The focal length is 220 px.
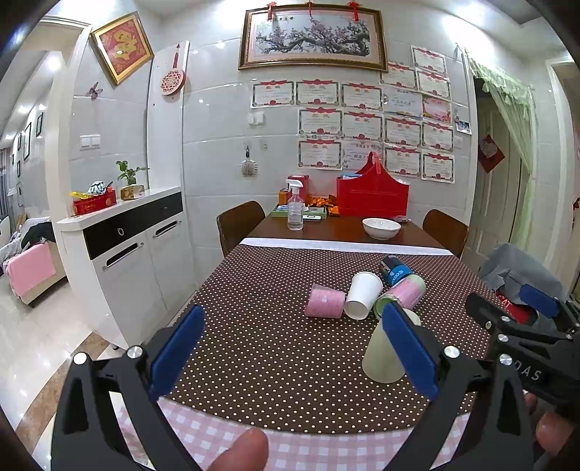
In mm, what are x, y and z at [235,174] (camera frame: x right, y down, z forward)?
(-377, -458, 1412)

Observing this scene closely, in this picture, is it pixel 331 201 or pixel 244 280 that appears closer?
pixel 244 280

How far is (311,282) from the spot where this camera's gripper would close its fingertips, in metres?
0.445

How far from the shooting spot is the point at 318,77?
1122mm

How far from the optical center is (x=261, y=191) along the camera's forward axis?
1434 mm

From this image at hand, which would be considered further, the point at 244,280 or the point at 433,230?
the point at 433,230

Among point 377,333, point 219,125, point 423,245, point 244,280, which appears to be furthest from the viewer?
point 219,125

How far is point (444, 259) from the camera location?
0.673 meters

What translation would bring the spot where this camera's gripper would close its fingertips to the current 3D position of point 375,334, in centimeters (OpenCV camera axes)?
(12.2, 9.8, 15.6)

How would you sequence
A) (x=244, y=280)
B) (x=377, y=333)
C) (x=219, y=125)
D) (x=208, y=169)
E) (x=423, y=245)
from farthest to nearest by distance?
(x=208, y=169) > (x=219, y=125) > (x=423, y=245) > (x=244, y=280) > (x=377, y=333)

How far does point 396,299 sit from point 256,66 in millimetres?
1519

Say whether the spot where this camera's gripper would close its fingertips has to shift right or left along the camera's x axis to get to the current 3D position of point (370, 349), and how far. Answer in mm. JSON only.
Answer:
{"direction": "right", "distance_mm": 118}

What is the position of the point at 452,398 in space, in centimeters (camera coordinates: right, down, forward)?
(5.0, 4.8, 4.2)

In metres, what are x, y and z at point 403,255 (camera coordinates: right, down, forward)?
(0.394, 0.047, 0.713)

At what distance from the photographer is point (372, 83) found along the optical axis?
3.558ft

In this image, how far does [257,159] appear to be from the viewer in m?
1.364

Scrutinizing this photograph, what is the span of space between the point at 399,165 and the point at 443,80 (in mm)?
790

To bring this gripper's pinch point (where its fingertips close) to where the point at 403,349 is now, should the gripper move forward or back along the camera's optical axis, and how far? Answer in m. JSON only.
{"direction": "back", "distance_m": 0.047}

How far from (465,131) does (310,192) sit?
4.111 ft

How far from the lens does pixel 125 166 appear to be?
102.9 centimetres

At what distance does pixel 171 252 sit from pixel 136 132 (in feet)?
3.191

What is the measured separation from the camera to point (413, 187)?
129.6 cm

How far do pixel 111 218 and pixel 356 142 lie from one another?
144.4cm

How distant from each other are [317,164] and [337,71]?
25.81 inches

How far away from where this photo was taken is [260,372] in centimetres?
30.5

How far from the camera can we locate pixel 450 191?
1.257m

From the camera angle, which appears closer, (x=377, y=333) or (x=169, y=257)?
(x=377, y=333)
